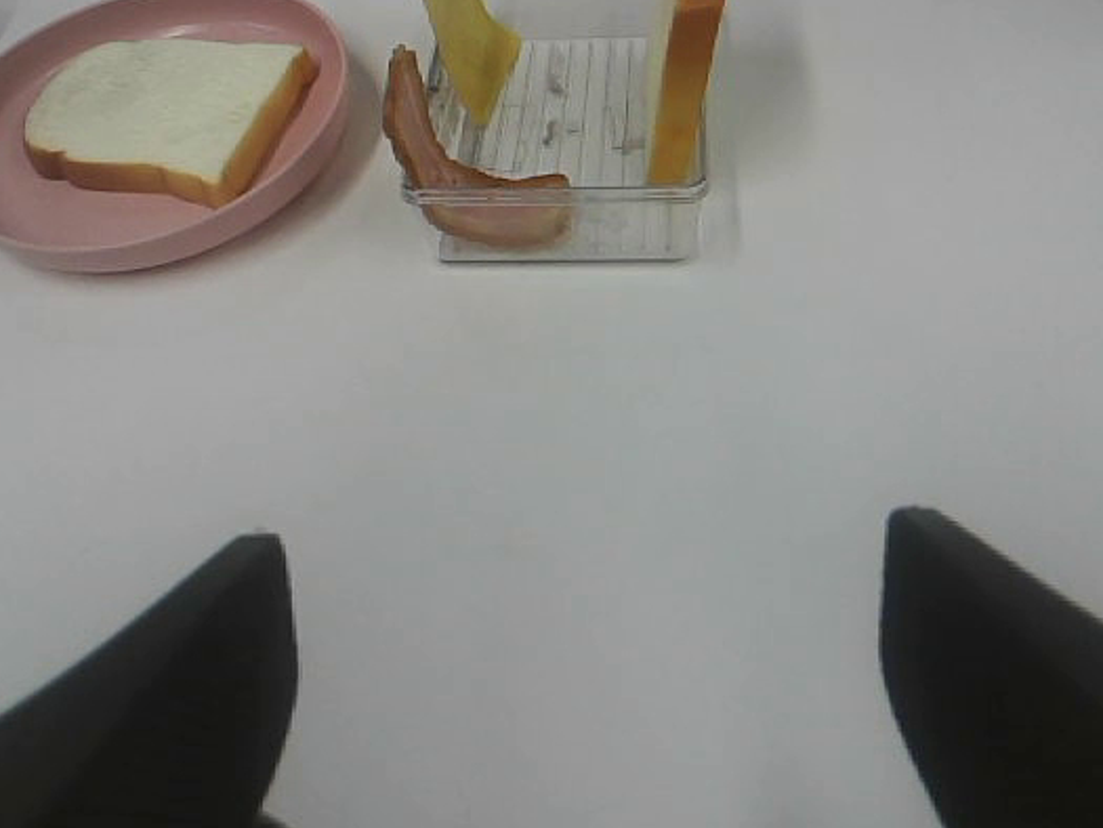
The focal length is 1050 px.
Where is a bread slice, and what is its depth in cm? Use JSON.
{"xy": [167, 116], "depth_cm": 51.6}
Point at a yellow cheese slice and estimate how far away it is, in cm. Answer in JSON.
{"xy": [480, 49], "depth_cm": 54.3}
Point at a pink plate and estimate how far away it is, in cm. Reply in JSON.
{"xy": [55, 223], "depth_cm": 50.4}
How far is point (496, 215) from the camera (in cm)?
45.6
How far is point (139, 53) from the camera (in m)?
0.556
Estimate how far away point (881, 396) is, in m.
0.419
